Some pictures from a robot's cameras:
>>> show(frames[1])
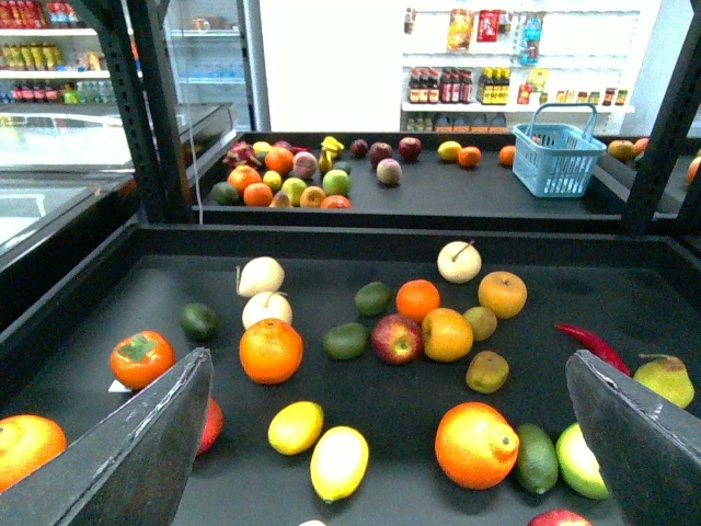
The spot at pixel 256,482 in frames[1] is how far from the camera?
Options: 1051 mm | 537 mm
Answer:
537 mm
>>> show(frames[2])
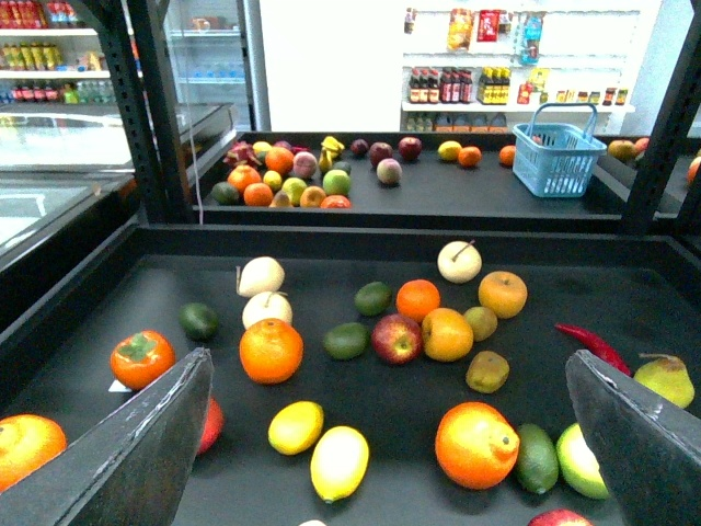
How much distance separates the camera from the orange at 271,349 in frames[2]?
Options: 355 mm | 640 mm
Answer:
640 mm
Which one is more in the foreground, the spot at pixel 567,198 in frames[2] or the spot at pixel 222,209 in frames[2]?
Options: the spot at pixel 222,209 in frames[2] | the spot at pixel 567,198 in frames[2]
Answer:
the spot at pixel 222,209 in frames[2]
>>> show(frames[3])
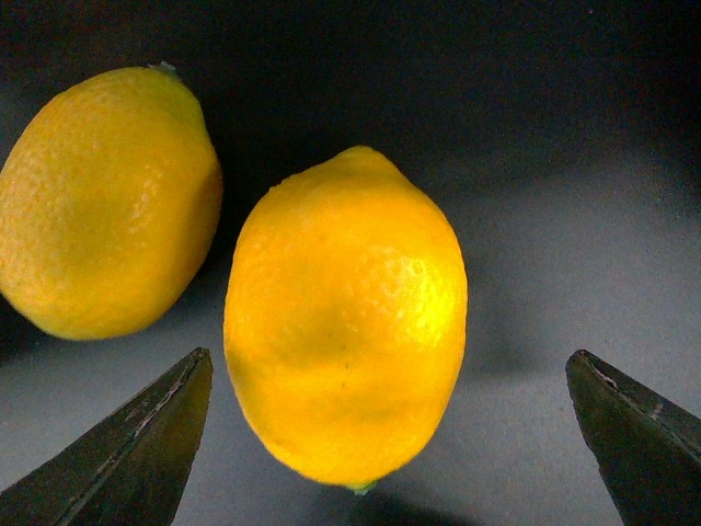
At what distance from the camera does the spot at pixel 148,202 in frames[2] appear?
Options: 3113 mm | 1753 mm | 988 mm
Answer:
988 mm
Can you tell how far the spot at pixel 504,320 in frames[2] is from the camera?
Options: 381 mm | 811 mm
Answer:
811 mm
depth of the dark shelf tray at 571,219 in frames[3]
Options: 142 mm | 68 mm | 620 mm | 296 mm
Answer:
142 mm
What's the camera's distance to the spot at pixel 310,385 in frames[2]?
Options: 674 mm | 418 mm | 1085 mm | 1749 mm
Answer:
674 mm
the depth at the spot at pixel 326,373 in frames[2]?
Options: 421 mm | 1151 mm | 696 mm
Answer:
696 mm
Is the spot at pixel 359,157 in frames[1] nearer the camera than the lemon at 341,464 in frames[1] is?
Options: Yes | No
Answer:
No
